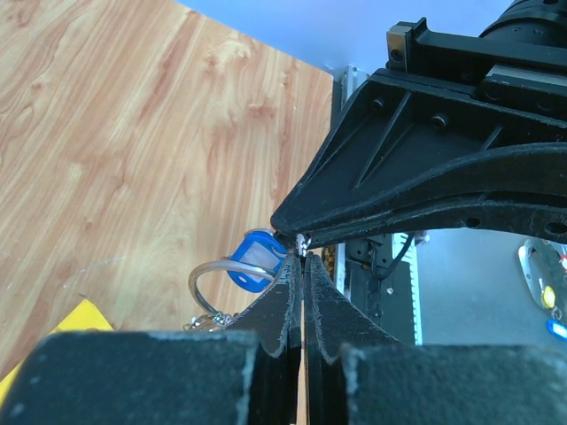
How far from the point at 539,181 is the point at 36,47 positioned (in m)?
0.545

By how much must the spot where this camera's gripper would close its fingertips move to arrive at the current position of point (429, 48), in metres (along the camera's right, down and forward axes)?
(0.053, -0.087, 0.007)

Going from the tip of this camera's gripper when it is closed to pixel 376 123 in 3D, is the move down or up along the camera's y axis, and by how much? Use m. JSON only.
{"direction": "up", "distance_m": 0.059}

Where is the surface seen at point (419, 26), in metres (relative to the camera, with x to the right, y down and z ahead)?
(0.057, -0.077, 0.156)

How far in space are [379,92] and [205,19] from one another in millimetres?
551

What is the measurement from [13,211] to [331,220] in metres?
0.350

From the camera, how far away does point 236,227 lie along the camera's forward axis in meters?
0.459

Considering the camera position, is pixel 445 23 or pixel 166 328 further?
pixel 445 23

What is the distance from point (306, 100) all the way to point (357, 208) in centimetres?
51.0

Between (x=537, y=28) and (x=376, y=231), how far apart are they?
10.9cm

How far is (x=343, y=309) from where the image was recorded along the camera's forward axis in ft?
0.297

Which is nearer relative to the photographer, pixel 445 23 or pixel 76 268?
pixel 76 268

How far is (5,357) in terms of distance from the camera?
1.040 ft

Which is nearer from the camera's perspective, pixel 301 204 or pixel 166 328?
pixel 301 204

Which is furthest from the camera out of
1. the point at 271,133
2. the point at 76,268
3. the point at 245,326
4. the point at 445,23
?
the point at 445,23

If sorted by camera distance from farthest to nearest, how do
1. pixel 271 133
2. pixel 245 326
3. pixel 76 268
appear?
1. pixel 271 133
2. pixel 76 268
3. pixel 245 326

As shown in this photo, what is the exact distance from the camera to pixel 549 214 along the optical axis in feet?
0.454

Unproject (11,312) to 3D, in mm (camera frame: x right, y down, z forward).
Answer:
(-228, 85, 333)

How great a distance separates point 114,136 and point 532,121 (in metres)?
0.434

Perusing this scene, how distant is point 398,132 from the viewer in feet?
0.520

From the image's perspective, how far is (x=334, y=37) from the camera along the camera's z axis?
0.687m

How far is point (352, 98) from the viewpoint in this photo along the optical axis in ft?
0.549

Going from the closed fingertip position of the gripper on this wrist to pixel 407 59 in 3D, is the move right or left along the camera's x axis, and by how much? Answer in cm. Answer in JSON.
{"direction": "right", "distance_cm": 4.5}

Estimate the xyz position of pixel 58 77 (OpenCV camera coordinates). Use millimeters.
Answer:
(-262, -158, 463)

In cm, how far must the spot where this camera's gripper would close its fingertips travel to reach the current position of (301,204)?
2.5

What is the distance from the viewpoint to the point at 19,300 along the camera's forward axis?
1.115 ft

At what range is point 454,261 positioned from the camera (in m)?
0.581
